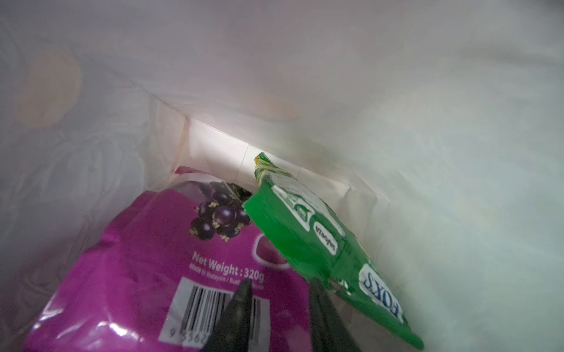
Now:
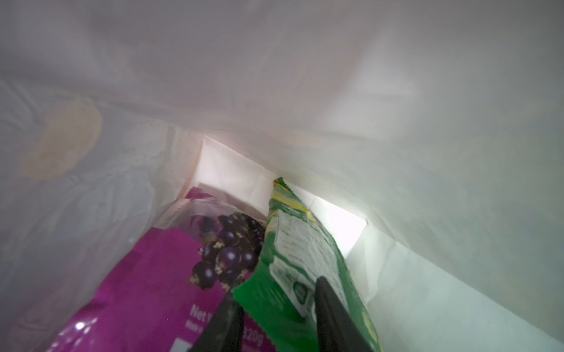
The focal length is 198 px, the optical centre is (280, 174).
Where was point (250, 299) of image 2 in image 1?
moved
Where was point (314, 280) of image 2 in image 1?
moved
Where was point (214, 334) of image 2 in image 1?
on the gripper
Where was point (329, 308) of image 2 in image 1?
on the gripper
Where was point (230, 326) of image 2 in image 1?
on the gripper
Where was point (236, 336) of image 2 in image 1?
on the gripper
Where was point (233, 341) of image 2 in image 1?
on the gripper
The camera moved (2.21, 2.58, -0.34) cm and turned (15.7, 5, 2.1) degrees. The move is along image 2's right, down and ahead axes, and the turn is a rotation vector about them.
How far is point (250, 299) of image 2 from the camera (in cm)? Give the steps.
Match in image 1: it moved, so can't triangulate
Estimated depth ≈ 7.5 cm
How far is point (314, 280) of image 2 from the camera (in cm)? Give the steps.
Match in image 1: it moved, so can't triangulate
Estimated depth ≈ 10.3 cm
